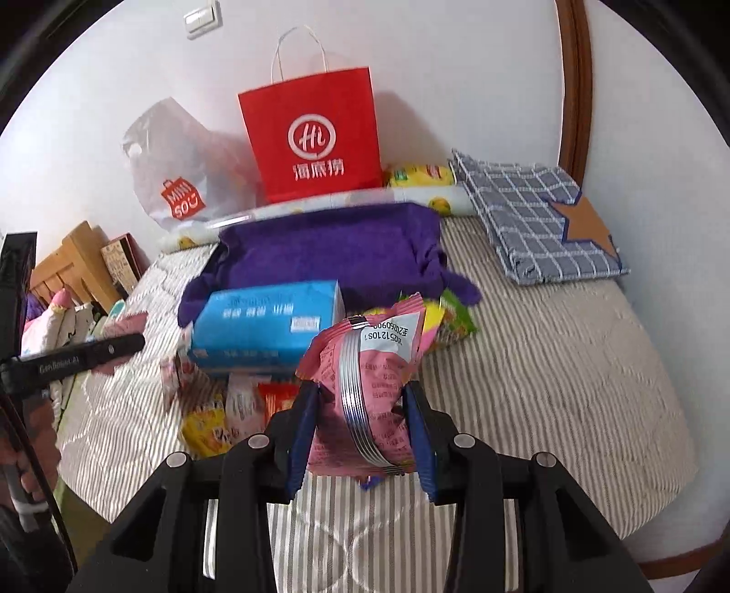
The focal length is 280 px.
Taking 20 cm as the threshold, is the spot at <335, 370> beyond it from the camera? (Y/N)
N.
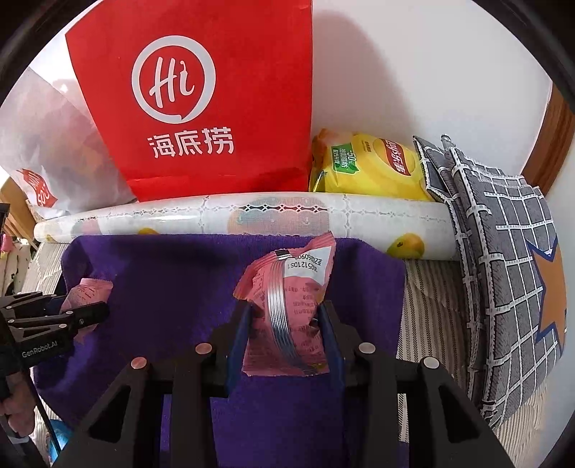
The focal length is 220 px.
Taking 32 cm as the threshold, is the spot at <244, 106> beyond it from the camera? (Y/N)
N.
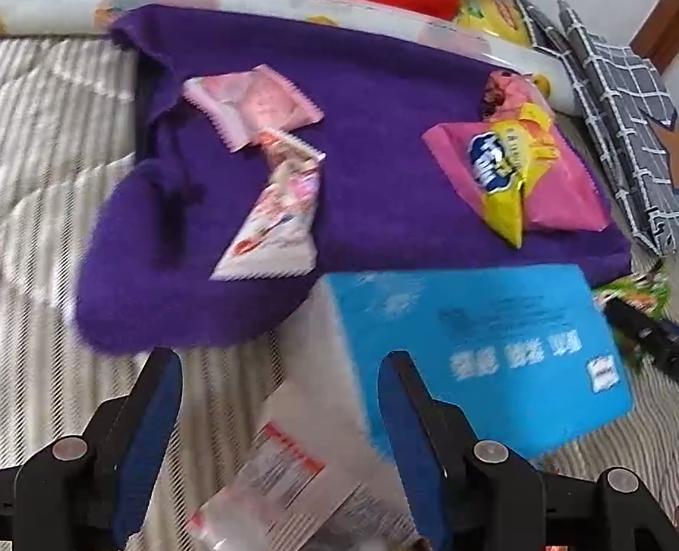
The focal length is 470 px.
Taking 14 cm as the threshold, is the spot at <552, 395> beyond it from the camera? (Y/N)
Y.
